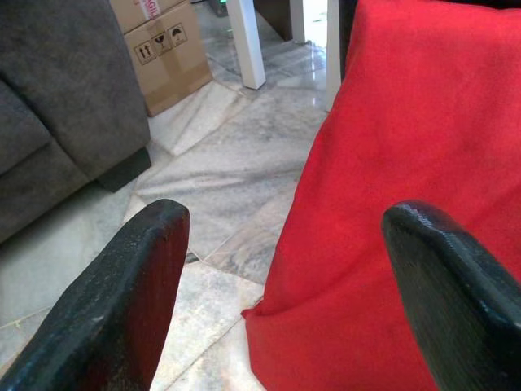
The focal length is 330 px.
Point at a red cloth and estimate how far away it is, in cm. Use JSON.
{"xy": [422, 125], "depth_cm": 26.6}
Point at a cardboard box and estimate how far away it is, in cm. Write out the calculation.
Location: (165, 46)
Edges: (157, 19), (183, 98)
Span in the image = √((183 - 157)² + (98 - 19)²) = 83 px
Actual span ≈ 22.0 cm
Distance from the camera = focal length · actual span / span in the image = 330 · 22.0 / 83 = 87.5 cm
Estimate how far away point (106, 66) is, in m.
0.626
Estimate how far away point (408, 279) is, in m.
0.085
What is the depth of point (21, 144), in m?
0.580
